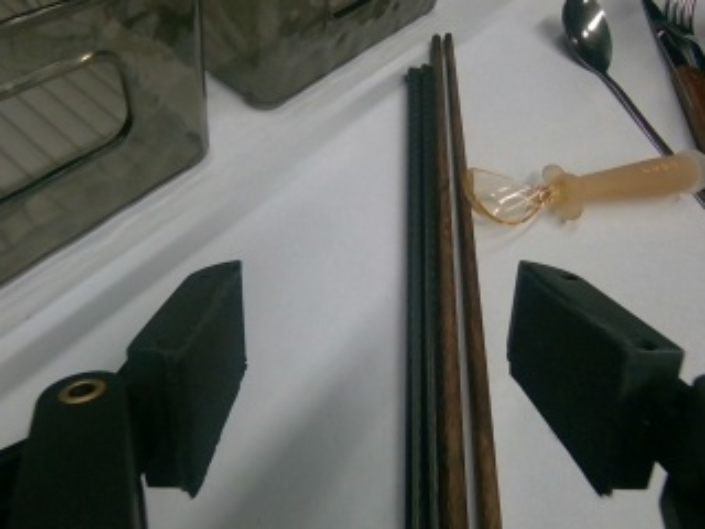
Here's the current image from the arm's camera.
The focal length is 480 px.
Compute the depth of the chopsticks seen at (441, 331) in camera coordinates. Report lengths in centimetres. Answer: The chopsticks seen at (441, 331) sits about 16.5 cm away.
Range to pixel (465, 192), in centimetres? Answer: The depth is 20.5 cm.
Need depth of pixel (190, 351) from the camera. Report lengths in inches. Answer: It's 2.8 in away.
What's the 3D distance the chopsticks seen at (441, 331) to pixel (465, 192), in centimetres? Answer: They're about 6.9 cm apart.
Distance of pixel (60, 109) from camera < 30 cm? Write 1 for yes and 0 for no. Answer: 1
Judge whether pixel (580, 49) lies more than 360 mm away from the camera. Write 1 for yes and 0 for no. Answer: 0
